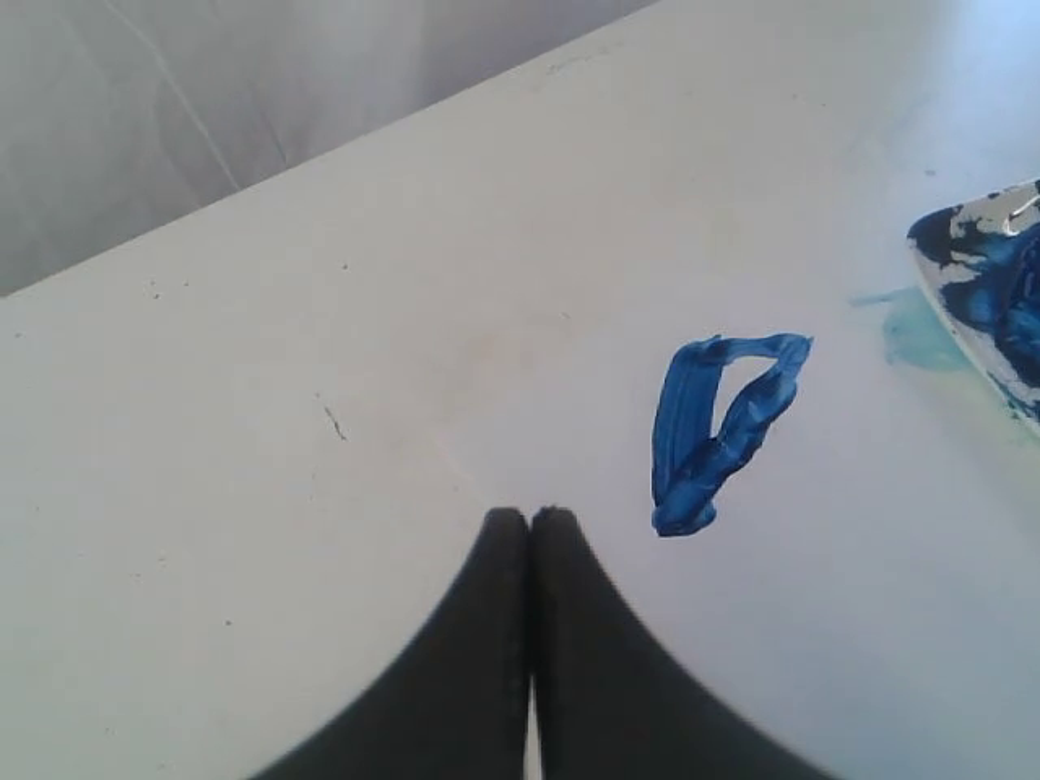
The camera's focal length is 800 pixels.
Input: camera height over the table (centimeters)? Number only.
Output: 33.2
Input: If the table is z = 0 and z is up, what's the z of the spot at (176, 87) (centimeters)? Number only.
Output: 9.0
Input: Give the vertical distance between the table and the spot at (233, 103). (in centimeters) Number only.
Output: 6.1
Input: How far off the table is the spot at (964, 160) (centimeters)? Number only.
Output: 0.0
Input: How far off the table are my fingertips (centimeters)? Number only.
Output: 22.5
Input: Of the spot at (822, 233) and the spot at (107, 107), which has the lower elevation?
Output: spot at (822, 233)
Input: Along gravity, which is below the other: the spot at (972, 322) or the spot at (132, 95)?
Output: spot at (972, 322)
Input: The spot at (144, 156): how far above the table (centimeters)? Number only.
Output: 5.1
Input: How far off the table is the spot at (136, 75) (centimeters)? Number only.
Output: 10.9
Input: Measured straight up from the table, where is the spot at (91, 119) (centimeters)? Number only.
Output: 9.2
